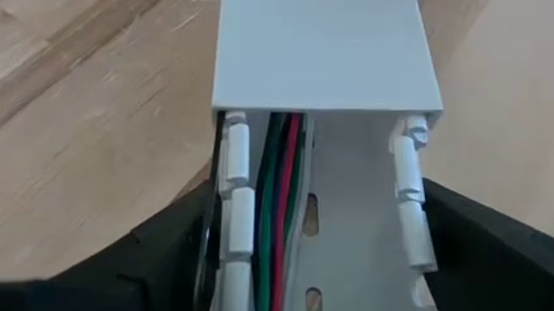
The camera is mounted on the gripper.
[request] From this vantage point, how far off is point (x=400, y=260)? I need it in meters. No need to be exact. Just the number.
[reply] 0.11
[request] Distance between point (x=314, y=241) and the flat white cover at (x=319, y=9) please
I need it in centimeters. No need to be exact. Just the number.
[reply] 6
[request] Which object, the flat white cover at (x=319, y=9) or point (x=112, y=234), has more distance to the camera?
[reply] point (x=112, y=234)
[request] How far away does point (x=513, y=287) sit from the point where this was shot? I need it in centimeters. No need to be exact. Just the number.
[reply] 7
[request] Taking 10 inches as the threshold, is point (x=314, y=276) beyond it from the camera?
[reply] No.
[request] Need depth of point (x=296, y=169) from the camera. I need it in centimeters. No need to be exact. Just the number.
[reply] 10
